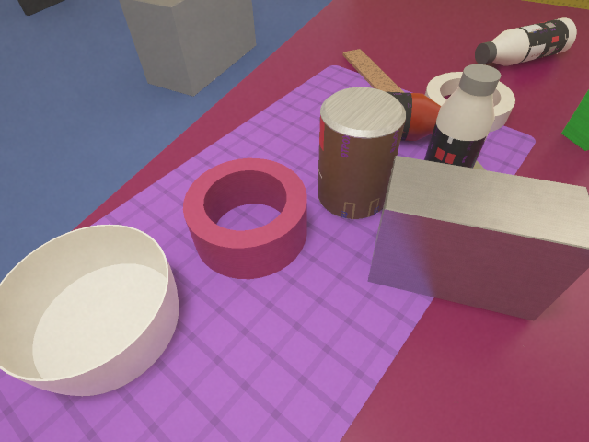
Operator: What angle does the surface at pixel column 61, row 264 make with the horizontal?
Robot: Approx. 84°.
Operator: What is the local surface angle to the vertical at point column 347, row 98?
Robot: Approx. 90°.
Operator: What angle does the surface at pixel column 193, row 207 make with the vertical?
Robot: Approx. 90°.
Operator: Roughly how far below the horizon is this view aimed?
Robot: Approx. 50°.
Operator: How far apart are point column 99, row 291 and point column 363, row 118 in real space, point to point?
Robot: Approx. 27.6 cm.
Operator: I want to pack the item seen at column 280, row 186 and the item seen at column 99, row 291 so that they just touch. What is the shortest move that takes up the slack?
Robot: Approx. 2.9 cm.
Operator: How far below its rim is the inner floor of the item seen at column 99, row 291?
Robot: Approx. 5.0 cm.
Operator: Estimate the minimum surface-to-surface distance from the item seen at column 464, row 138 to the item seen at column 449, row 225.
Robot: Approx. 6.2 cm.
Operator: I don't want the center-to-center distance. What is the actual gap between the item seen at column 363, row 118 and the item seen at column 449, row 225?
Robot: Approx. 1.7 cm.
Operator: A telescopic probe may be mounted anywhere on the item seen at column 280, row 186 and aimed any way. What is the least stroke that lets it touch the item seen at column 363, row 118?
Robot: Approx. 2.2 cm.
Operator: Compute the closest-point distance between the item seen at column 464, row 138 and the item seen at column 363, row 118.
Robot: Approx. 4.0 cm.
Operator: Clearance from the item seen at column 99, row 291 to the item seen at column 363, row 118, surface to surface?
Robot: Approx. 16.1 cm.
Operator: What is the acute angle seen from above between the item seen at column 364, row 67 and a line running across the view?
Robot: Approx. 71°.
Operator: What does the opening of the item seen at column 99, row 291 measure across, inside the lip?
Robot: Approx. 12.7 cm.
